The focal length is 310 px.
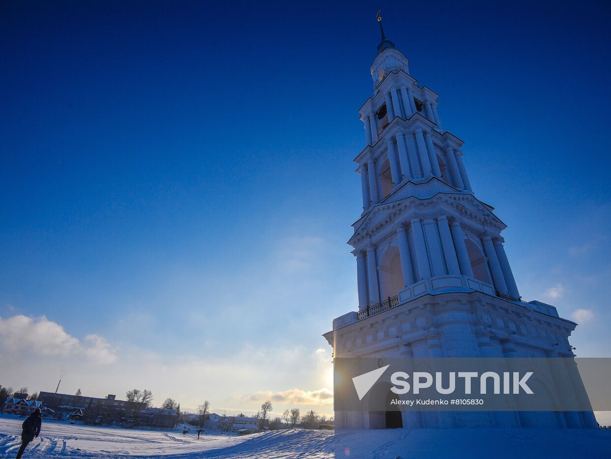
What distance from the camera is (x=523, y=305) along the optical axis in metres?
17.2

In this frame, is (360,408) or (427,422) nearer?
(427,422)

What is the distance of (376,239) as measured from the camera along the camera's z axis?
23.3 metres

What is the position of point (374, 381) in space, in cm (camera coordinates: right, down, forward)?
(391, 853, 1752)

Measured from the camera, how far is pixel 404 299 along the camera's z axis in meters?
17.1

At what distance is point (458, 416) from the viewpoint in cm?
1340

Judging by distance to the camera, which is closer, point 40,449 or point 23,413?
point 40,449

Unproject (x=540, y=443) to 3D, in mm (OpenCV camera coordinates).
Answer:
(6912, 6276, 9094)

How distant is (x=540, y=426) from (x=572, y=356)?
6.67 m

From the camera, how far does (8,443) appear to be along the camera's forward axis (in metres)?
15.1

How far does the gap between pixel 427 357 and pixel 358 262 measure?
386 inches

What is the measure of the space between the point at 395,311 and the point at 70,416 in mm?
76703

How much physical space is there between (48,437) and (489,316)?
29351 mm

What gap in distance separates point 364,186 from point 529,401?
1867 cm

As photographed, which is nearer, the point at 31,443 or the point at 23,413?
the point at 31,443

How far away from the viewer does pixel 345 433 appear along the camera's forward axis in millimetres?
14848

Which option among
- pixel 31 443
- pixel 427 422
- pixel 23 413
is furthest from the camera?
pixel 23 413

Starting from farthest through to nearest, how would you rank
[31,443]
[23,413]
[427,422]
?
[23,413], [31,443], [427,422]

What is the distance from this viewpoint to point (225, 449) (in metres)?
15.1

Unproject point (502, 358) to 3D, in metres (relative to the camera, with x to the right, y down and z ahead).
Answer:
(9.61, 6.26, 15.08)

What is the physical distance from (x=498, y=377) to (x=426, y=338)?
11.7 ft

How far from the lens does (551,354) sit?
17713 mm

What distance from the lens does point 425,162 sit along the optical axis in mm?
24548
